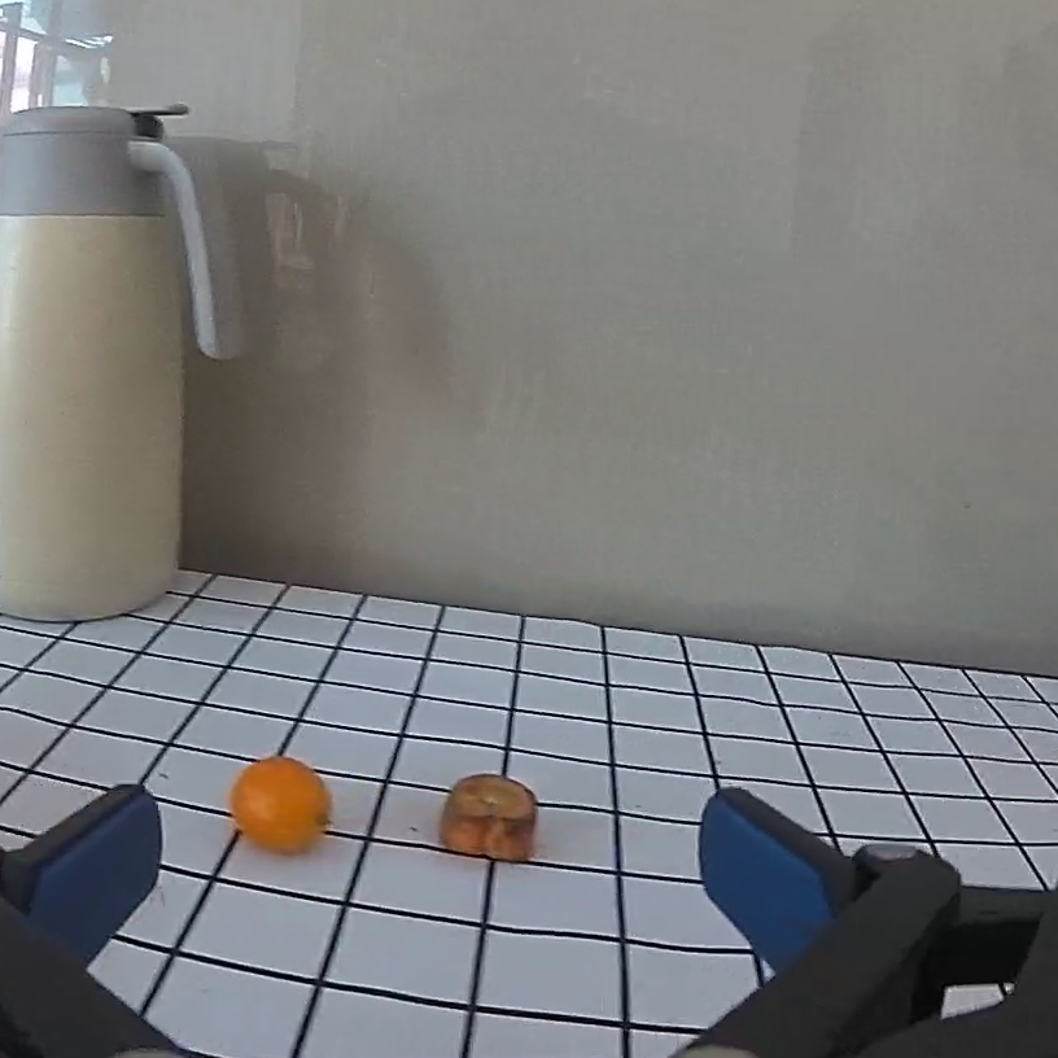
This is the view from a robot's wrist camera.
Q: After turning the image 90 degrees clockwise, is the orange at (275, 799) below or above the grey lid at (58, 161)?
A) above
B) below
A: B
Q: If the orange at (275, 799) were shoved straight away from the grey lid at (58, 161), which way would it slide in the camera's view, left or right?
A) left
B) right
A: B
